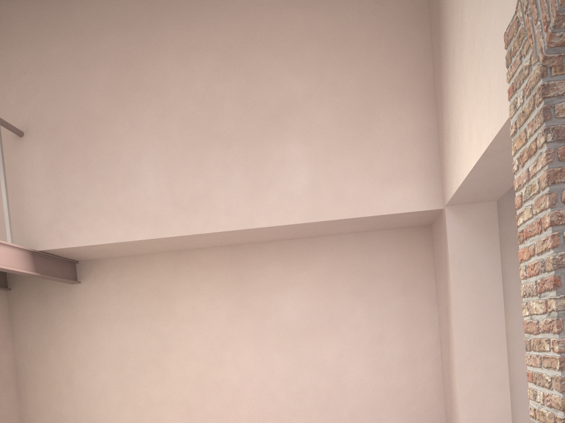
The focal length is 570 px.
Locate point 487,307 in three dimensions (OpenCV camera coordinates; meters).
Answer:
(1.56, 0.70, 4.27)

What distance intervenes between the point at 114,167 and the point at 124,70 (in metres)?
0.76

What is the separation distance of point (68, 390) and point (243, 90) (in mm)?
3130

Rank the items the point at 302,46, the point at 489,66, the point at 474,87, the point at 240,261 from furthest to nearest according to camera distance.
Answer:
the point at 240,261, the point at 302,46, the point at 474,87, the point at 489,66

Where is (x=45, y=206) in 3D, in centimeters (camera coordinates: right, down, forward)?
(-194, -2, 494)

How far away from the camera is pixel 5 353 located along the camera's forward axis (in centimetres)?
530

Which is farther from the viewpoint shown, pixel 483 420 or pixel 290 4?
pixel 290 4

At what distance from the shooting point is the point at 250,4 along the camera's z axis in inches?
199

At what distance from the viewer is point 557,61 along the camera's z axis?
7.43 ft

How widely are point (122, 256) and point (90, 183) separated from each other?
2.66 ft

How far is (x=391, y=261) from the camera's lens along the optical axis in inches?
204

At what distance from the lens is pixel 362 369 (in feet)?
16.4

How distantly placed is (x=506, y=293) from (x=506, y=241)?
40cm

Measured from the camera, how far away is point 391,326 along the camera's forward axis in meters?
5.06

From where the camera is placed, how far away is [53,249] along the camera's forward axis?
4.89m

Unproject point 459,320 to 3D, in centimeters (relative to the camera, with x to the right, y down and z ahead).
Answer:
(136, 81, 427)

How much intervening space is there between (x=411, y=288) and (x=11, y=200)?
11.4 feet

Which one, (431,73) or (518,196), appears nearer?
(518,196)

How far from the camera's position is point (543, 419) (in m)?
2.21

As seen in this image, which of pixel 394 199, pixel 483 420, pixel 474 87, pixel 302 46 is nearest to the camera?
pixel 474 87

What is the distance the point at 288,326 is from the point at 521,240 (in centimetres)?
298

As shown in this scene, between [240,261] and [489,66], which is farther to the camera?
[240,261]

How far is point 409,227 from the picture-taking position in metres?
5.22
